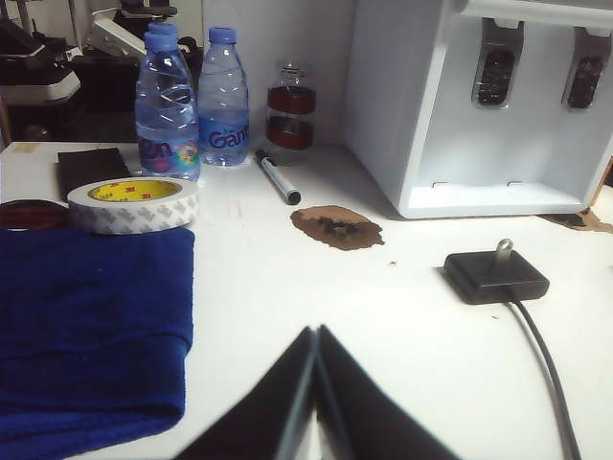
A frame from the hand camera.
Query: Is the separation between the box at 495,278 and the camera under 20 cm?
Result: no
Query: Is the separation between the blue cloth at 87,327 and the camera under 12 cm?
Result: no
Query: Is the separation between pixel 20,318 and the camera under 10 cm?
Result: no
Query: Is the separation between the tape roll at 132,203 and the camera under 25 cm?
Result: no
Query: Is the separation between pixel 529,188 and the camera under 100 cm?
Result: yes
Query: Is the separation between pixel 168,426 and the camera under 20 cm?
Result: no
